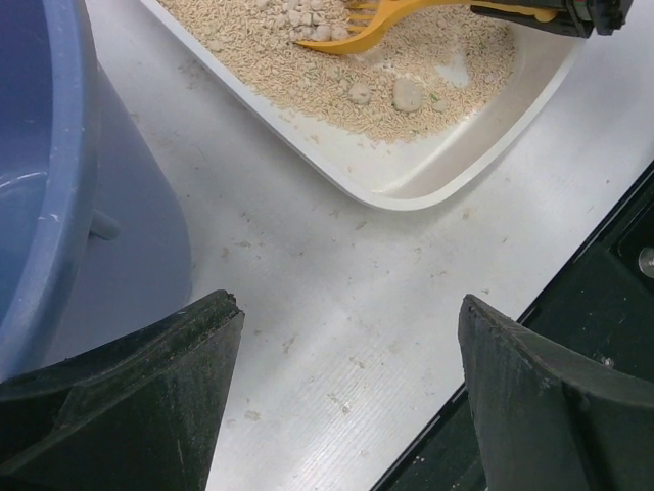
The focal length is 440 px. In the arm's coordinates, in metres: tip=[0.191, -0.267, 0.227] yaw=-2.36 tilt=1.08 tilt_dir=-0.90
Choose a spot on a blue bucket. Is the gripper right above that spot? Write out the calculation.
Blue bucket: pixel (1, 205)
Going straight down, the gripper lands at: (303, 319)
Gap right in the image ≈ -0.226 m
Gap up in the image ≈ 0.080 m
Image right, in the arm's axes = (cos(yaw), sin(yaw)) = (cos(-2.36), sin(-2.36)) = (-0.710, -0.704)
Image up, in the arm's axes = (-sin(yaw), cos(yaw)) = (0.704, -0.710)
Move = gap right × image right + gap up × image up = -0.226 × (-0.710, -0.704) + 0.080 × (0.704, -0.710) = (0.217, 0.102) m
Target = tip + move = (0.191, -0.267) + (0.217, 0.102) = (0.408, -0.165) m
Length of the move = √(0.217² + 0.102²) = 0.240 m
Lined up (within 0.02 m)? 0.240 ≥ 0.02, so no
